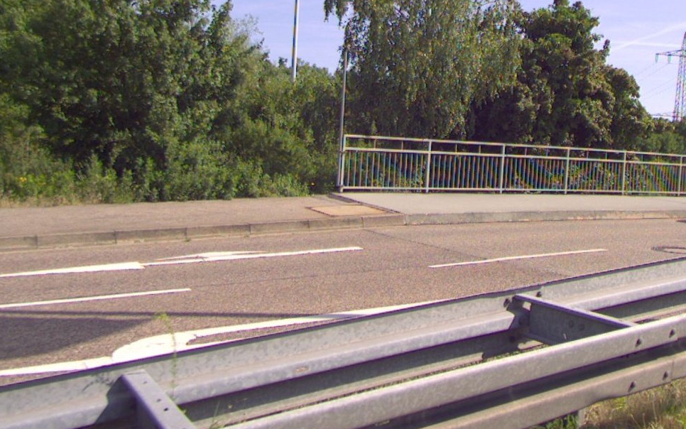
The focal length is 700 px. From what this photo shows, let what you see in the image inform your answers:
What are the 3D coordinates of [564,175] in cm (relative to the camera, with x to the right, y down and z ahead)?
(612, -103, 1901)

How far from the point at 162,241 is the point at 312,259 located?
2.47m

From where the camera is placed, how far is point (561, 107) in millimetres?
19302

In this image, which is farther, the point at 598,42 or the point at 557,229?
the point at 598,42

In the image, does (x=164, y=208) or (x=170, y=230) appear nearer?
(x=170, y=230)

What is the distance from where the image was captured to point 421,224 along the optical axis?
11.7 m

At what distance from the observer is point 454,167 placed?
74.7 feet

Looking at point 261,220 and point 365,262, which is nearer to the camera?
point 365,262

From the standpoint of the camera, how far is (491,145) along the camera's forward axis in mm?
19011

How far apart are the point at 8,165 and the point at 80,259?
6697 mm

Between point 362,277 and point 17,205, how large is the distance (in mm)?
6938

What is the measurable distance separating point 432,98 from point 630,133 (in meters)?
7.43

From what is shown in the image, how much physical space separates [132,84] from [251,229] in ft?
18.4

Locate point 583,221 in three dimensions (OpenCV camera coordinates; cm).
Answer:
(436, 13, 1252)

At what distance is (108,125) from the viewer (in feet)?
52.8

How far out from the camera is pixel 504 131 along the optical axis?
61.2 ft

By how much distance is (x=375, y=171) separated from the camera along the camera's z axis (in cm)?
1664

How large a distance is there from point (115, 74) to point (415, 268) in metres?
10.6

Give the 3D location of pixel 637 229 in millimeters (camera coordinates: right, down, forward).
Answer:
(4937, 245, 11556)

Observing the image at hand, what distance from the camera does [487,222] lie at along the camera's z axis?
12018mm

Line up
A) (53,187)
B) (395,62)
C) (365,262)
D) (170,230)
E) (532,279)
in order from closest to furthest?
(532,279)
(365,262)
(170,230)
(53,187)
(395,62)

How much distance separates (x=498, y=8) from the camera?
18.2 m

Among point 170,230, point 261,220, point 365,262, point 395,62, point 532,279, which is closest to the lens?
point 532,279
